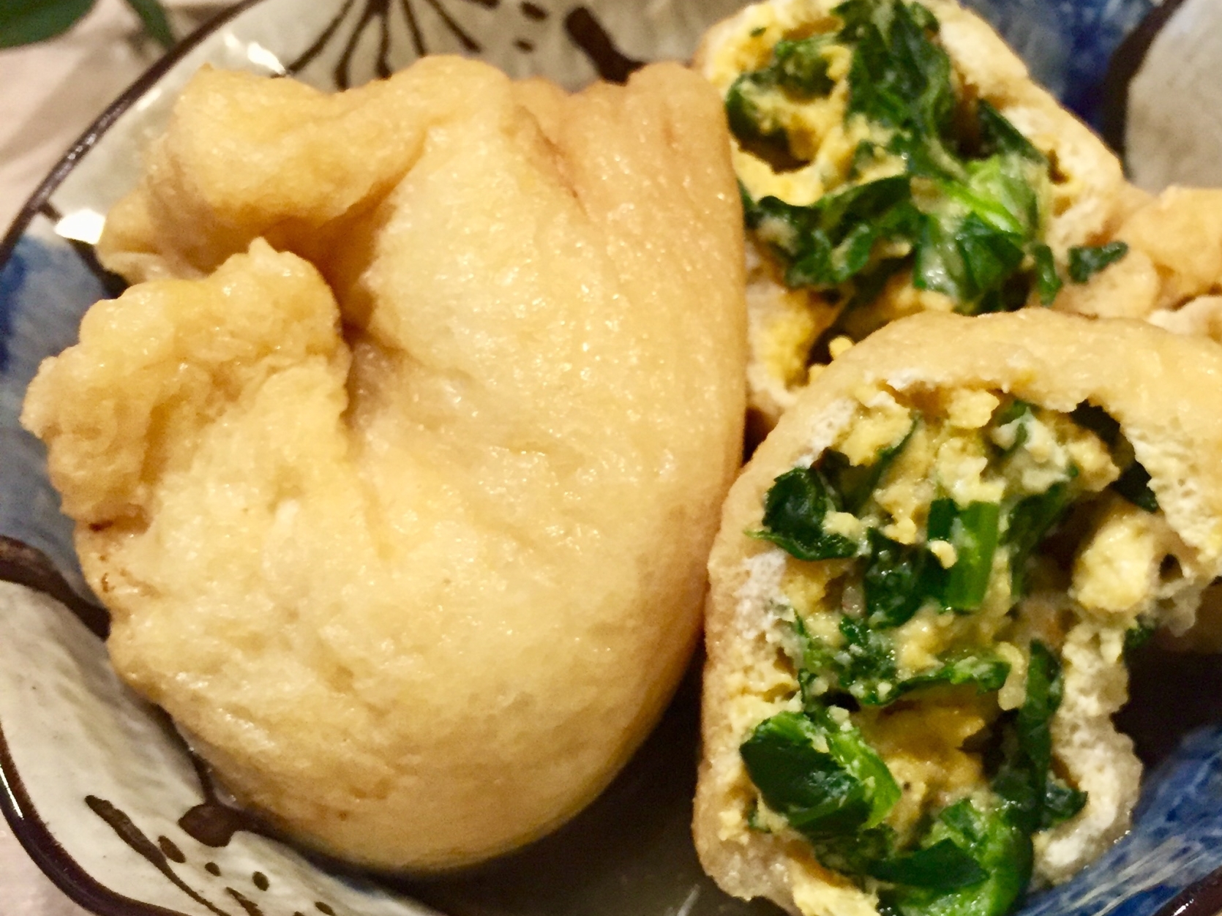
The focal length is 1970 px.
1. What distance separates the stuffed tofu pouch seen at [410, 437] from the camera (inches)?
7.1 inches.
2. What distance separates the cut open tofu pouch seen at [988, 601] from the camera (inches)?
6.8 inches.
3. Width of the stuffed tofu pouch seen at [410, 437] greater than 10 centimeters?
No.
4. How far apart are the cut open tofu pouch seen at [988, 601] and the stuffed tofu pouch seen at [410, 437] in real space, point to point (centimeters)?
5.4 centimeters.
